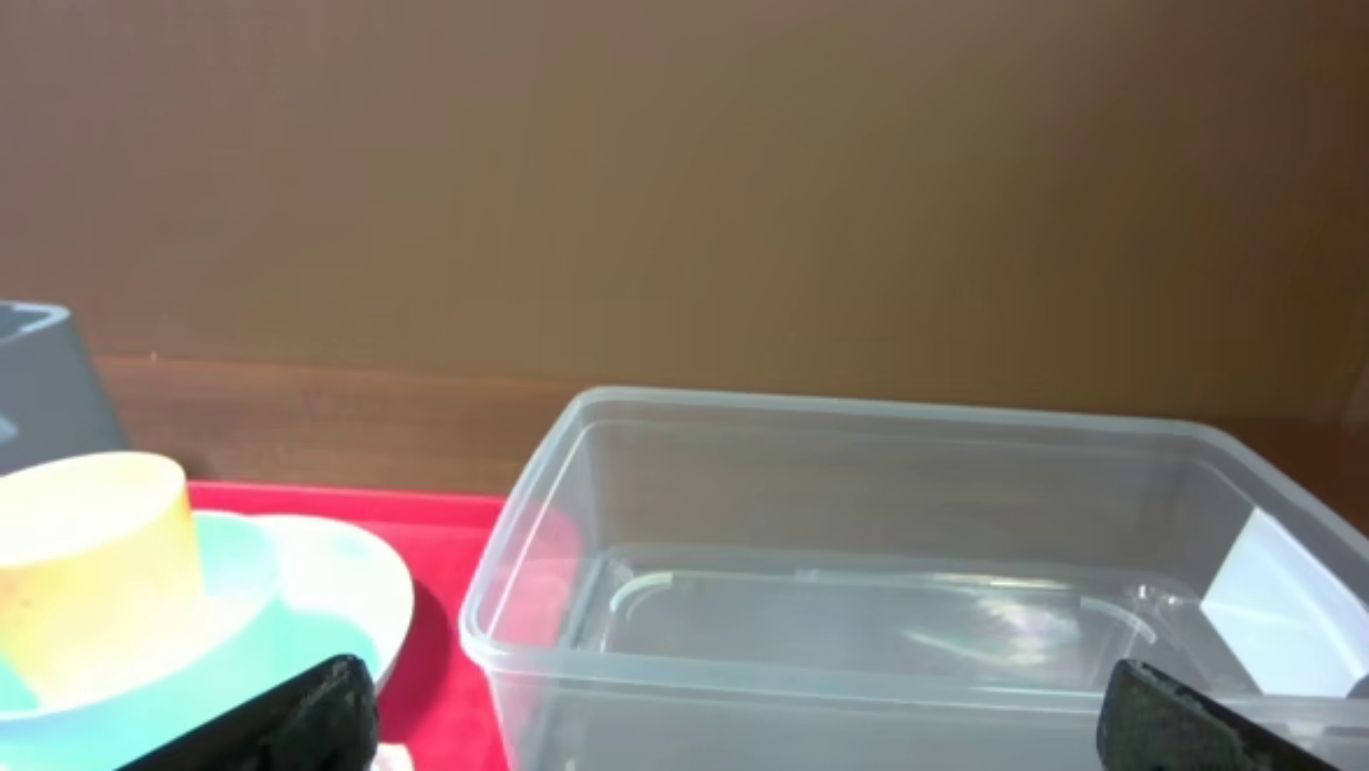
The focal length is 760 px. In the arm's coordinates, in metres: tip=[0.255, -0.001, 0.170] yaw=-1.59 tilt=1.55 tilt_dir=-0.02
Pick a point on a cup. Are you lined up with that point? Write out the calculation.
Cup: at (101, 557)
Going straight down, the gripper lands: below the image
Offset right in the image ≈ -0.217 m
Offset up in the image ≈ 0.139 m
Image right, in the arm's axes = (cos(yaw), sin(yaw)) = (cos(-1.59), sin(-1.59)) = (-0.019, -1.000)
Image up, in the arm's axes = (-sin(yaw), cos(yaw)) = (1.000, -0.019)
Move = offset right * image right + offset up * image up = -0.217 * (-0.019, -1.000) + 0.139 * (1.000, -0.019) = (0.143, 0.214) m
Target = tip + move = (0.255, -0.001) + (0.143, 0.214) = (0.398, 0.213) m
Distance to move = sqrt(0.143^2 + 0.214^2) = 0.257 m
Lined up (within 0.02 m)? 0.257 >= 0.02, so no
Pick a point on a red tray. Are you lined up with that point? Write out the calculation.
Red tray: at (436, 713)
Going straight down, the gripper lands: below the image
Offset right in the image ≈ -0.116 m
Offset up in the image ≈ 0.153 m
Image right, in the arm's axes = (cos(yaw), sin(yaw)) = (cos(-1.59), sin(-1.59)) = (-0.019, -1.000)
Image up, in the arm's axes = (-sin(yaw), cos(yaw)) = (1.000, -0.019)
Move = offset right * image right + offset up * image up = -0.116 * (-0.019, -1.000) + 0.153 * (1.000, -0.019) = (0.155, 0.113) m
Target = tip + move = (0.255, -0.001) + (0.155, 0.113) = (0.410, 0.112) m
Distance to move = sqrt(0.155^2 + 0.113^2) = 0.192 m
Lined up (within 0.02 m)? 0.192 >= 0.02, so no
